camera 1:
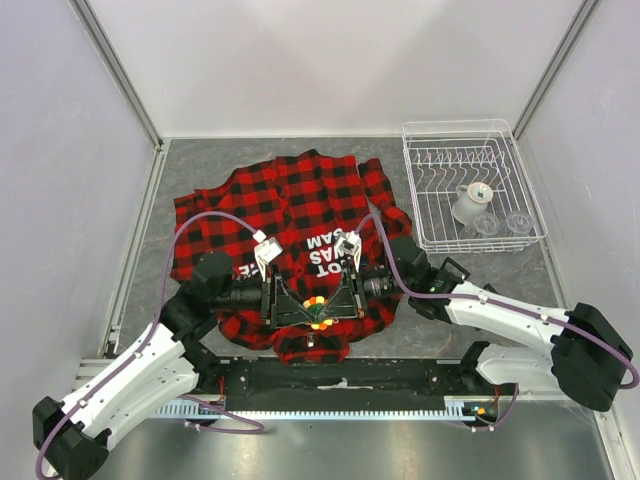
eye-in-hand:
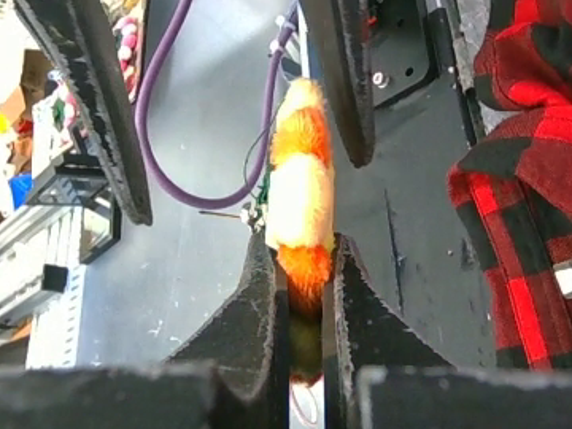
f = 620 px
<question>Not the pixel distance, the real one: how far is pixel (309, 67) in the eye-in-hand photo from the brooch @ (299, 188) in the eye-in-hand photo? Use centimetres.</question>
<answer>36.0 cm</answer>
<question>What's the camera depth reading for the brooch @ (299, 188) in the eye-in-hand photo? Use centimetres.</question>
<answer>12.6 cm</answer>
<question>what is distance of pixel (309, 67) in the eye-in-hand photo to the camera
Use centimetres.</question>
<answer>46.9 cm</answer>
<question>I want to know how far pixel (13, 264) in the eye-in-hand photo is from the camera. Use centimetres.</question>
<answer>81.7 cm</answer>
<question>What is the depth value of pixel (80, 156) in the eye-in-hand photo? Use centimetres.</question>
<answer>62.9 cm</answer>
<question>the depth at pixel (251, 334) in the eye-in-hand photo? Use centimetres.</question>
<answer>8.9 cm</answer>
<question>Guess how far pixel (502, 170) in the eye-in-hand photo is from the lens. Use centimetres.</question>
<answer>27.9 cm</answer>
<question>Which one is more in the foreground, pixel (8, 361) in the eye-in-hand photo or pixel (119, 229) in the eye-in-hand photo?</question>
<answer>pixel (119, 229) in the eye-in-hand photo</answer>
